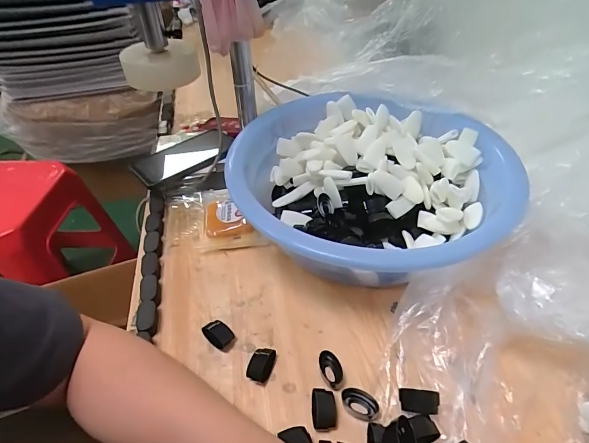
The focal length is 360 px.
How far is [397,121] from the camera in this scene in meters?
0.544

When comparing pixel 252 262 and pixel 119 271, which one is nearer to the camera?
pixel 252 262

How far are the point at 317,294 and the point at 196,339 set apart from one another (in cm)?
14.4

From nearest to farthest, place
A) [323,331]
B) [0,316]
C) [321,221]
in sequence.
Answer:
[0,316] < [323,331] < [321,221]

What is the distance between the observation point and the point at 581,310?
0.326m

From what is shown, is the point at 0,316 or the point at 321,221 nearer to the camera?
the point at 0,316

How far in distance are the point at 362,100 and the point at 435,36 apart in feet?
0.893

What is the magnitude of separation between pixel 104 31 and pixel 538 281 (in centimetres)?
137.0

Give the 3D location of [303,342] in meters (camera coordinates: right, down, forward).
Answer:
(0.010, 0.130, 0.390)

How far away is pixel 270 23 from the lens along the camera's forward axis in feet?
4.426

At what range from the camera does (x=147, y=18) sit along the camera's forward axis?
1.472ft

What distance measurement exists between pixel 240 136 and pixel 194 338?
0.262m

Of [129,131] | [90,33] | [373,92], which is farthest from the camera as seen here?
[129,131]

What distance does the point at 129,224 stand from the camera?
1952mm

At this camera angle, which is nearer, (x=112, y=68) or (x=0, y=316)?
(x=0, y=316)

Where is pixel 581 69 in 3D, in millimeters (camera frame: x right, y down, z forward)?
(346, -183, 439)

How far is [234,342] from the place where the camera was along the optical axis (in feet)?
1.268

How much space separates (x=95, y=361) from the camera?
0.966 feet

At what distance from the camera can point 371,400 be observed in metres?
0.328

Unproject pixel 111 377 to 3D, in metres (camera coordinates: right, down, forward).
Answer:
(-0.145, 0.123, 0.288)

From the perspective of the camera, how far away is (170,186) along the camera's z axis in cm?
55.4

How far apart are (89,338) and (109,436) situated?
0.078 metres

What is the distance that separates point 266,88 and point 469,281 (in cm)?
39.8
